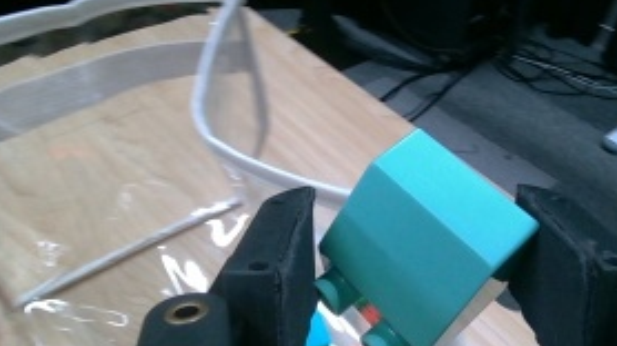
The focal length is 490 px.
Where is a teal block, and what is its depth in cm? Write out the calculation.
Pixel: (422, 240)
Endpoints: (371, 303), (477, 174)
Span in pixels = sqrt((477 - 371)^2 + (303 - 174)^2) = 167 px
True span: about 3.1 cm
Depth = focal length * true span / span in pixels = 490 * 3.1 / 167 = 9.1 cm
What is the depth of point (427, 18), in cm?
160.7
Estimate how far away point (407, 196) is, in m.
0.086
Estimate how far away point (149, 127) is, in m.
0.485
